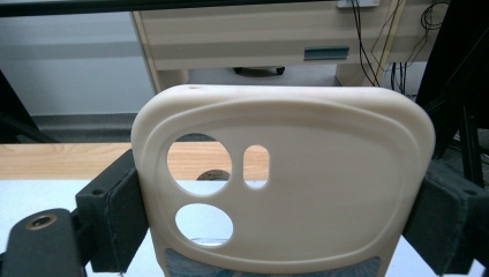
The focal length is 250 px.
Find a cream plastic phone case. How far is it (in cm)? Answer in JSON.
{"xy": [300, 191], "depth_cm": 7.2}
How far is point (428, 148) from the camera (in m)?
0.066
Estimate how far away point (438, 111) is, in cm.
103.3
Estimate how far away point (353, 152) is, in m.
0.067
